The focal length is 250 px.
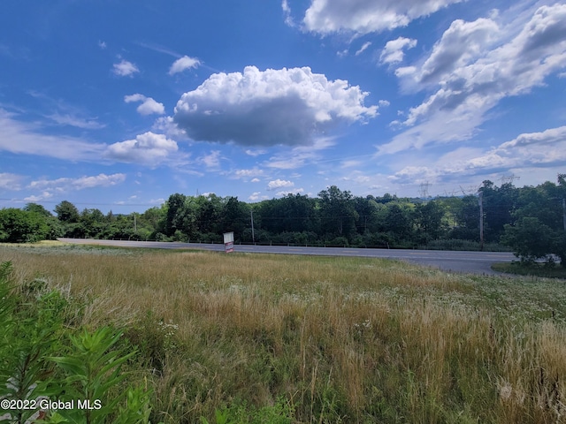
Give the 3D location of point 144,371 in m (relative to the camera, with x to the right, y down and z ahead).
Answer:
(-1.23, 1.42, 2.24)

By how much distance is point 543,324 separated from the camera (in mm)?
3355

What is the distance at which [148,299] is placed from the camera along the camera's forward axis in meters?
4.25

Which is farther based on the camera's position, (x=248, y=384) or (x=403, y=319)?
(x=403, y=319)

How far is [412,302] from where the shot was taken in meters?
5.01

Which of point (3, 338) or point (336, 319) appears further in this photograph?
point (336, 319)

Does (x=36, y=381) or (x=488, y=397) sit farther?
(x=488, y=397)

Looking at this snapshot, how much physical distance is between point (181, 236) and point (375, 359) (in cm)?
5470

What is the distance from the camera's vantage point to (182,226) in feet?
182

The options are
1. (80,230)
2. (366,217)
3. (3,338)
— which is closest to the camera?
(3,338)

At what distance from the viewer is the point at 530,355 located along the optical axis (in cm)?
272

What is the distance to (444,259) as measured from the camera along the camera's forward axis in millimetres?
25188

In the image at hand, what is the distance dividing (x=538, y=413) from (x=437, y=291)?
5418 mm

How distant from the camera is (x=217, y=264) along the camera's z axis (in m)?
12.7

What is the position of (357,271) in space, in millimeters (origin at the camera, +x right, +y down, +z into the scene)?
(3373, 2694, 11344)

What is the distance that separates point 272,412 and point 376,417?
3.75 feet

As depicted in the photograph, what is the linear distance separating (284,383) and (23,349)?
80.7 inches

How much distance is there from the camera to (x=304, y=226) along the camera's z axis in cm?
4788

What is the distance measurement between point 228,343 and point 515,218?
151ft

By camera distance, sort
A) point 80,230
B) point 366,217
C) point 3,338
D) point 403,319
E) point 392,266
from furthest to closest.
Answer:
point 80,230 > point 366,217 > point 392,266 > point 403,319 > point 3,338

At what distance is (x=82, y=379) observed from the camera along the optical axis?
0.84 metres

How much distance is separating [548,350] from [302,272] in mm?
7759

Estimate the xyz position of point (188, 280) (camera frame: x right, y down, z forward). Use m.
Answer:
(-2.59, 1.88, 6.91)
